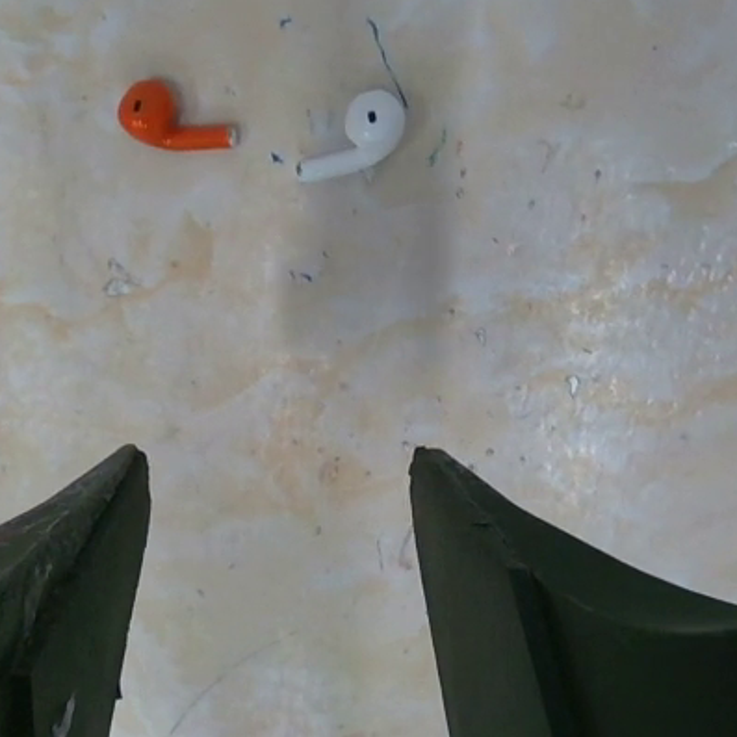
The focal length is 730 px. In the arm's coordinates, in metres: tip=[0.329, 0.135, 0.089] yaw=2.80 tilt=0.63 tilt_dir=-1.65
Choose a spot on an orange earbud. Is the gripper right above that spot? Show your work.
Orange earbud: pixel (168, 117)
Spot straight below the gripper: (333, 363)
Error right in the picture: about -0.045 m
Error up in the picture: about 0.070 m
Picture right, in the arm's axes = (cos(yaw), sin(yaw)) = (cos(2.80), sin(2.80)) = (-0.942, 0.335)
Picture up, in the arm's axes = (-sin(yaw), cos(yaw)) = (-0.335, -0.942)
Move = error right * picture right + error up * picture up = -0.045 * (-0.942, 0.335) + 0.070 * (-0.335, -0.942) = (0.019, -0.081) m
Target = tip + move = (0.329, 0.135) + (0.019, -0.081) = (0.348, 0.054) m
Length of the move = sqrt(0.019^2 + (-0.081)^2) = 0.083 m
Lined up (within 0.02 m)? 0.083 >= 0.02, so no
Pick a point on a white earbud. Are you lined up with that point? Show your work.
White earbud: pixel (355, 136)
Spot straight below the gripper: (333, 363)
Error right in the picture: about 0.005 m
Error up in the picture: about 0.066 m
Picture right, in the arm's axes = (cos(yaw), sin(yaw)) = (cos(2.80), sin(2.80)) = (-0.942, 0.335)
Picture up, in the arm's axes = (-sin(yaw), cos(yaw)) = (-0.335, -0.942)
Move = error right * picture right + error up * picture up = 0.005 * (-0.942, 0.335) + 0.066 * (-0.335, -0.942) = (-0.027, -0.060) m
Target = tip + move = (0.329, 0.135) + (-0.027, -0.060) = (0.302, 0.075) m
Length of the move = sqrt((-0.027)^2 + (-0.060)^2) = 0.066 m
Lined up (within 0.02 m)? 0.066 >= 0.02, so no
